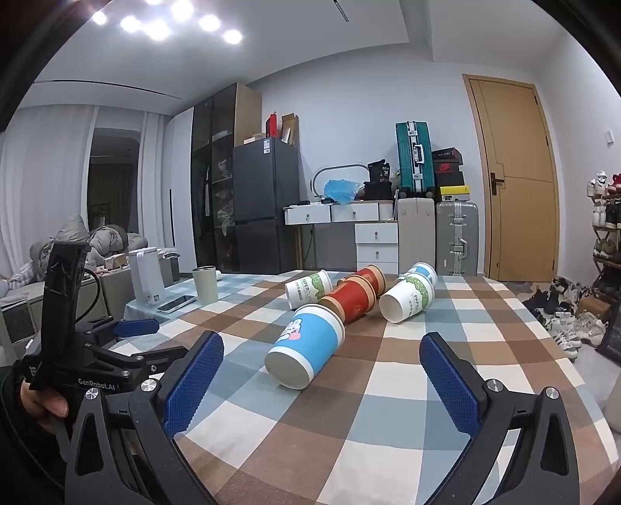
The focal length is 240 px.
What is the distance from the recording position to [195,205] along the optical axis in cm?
256.5

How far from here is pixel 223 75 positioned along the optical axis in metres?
1.979

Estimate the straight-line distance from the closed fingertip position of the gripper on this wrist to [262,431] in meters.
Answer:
0.128

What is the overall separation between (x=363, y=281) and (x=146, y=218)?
3.359 metres

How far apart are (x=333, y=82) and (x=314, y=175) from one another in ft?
3.837

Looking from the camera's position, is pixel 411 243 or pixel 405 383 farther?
pixel 411 243

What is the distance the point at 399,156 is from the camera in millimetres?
1724

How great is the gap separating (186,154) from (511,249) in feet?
12.739

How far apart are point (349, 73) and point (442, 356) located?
115.66 inches

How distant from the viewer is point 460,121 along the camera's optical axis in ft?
5.710

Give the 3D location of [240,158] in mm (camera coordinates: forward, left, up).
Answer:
(2121, 817, 1106)

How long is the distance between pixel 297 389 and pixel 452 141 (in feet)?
8.118

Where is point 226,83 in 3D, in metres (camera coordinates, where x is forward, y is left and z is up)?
(2.173, 1.208, 2.354)

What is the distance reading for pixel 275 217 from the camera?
2.118 metres

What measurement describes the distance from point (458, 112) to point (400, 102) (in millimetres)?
609

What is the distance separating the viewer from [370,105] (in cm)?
201.6

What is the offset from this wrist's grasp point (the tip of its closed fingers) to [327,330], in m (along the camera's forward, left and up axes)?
(0.132, -0.006, -0.033)

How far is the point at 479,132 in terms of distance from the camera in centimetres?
170.0

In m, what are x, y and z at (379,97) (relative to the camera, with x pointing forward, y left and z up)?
(1.963, -0.601, 1.779)

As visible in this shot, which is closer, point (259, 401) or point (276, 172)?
point (259, 401)

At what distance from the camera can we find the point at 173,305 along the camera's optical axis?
0.740m

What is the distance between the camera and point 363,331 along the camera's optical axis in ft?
1.184

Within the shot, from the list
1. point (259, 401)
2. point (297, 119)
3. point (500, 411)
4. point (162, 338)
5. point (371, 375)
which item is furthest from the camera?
point (297, 119)

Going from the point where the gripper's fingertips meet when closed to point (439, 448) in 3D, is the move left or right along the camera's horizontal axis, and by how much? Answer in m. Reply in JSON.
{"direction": "right", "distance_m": 0.093}

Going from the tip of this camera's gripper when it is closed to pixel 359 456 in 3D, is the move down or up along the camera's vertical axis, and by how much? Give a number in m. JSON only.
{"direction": "down", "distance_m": 0.109}

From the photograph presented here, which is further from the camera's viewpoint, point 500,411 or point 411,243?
point 411,243

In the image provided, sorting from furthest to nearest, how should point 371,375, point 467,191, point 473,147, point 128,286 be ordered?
point 473,147, point 467,191, point 128,286, point 371,375
